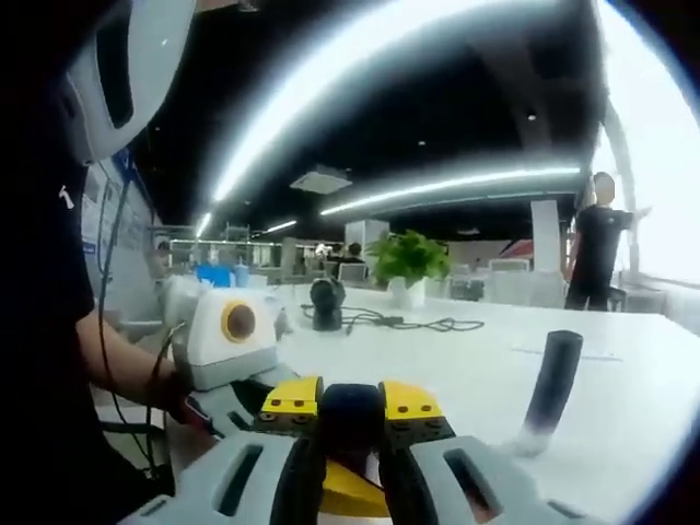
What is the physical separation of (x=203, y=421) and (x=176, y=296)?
0.08 meters

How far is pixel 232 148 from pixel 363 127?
180.1 cm

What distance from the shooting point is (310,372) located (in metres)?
0.35

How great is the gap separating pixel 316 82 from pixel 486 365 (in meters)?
2.25

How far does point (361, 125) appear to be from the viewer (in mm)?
2390

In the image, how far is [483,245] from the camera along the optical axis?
14.846ft

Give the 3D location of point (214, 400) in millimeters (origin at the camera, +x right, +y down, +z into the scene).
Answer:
(-91, 82, 105)

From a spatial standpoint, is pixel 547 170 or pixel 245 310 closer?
pixel 245 310

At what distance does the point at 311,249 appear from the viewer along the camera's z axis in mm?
5196

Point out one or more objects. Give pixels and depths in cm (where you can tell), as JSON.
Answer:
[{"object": "small dark rounded cap", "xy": [350, 411], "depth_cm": 8.2}, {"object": "person", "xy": [595, 246]}, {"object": "black cable", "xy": [400, 322]}, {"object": "smooth white tabletop", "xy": [461, 366], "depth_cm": 35.5}, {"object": "potted green plant", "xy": [409, 263], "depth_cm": 85.4}, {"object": "bottle", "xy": [550, 385]}]

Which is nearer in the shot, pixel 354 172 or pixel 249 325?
pixel 249 325

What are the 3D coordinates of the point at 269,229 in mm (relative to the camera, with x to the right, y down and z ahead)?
(-2133, -938, 5071)

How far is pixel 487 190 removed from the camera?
11.543 feet

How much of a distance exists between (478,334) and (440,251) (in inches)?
16.13

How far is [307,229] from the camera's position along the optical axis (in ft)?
17.24

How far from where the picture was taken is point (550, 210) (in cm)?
326.8

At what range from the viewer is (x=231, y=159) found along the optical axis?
2.77 m
